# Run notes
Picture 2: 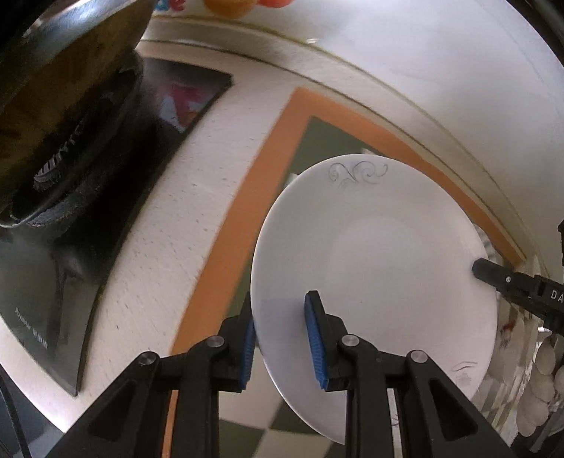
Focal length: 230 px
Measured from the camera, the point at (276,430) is 0.156 m away.
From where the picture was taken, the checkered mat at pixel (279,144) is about 0.232 m away.
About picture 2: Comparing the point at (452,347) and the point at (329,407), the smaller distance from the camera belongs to the point at (329,407).
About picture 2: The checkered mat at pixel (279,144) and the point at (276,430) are 0.291 m apart.
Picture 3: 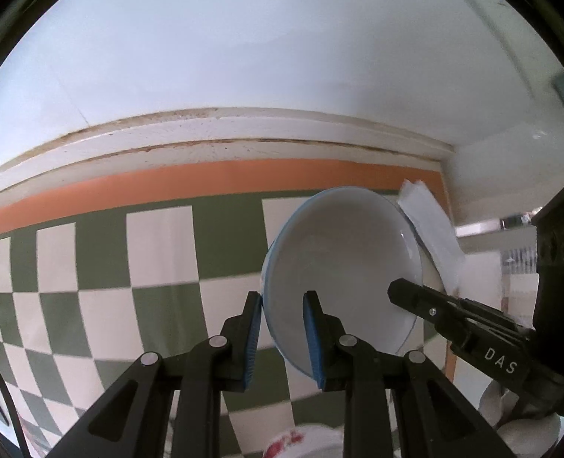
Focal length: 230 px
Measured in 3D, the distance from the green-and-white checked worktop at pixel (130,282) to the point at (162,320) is 0.051 m.
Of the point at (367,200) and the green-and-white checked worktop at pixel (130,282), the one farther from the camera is the green-and-white checked worktop at pixel (130,282).
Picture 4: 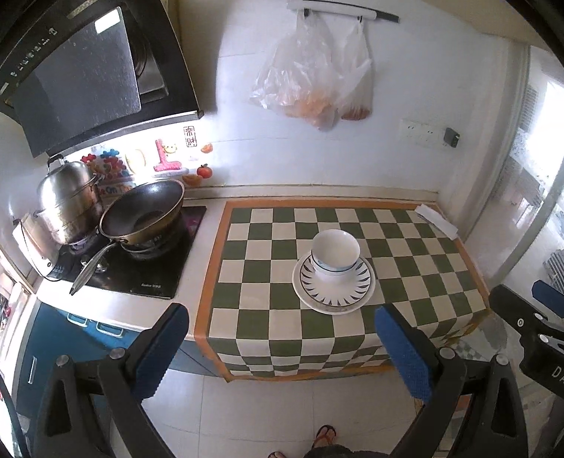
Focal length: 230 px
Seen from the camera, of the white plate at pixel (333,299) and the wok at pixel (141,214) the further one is the wok.
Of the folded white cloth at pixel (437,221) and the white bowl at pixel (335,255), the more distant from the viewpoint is the folded white cloth.
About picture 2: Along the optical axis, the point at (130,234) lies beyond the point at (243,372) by 0.110 m.
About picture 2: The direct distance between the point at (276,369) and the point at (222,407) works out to 0.117 m.
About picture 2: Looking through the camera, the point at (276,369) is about 0.097 m away.
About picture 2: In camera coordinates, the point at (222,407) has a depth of 0.153 m.
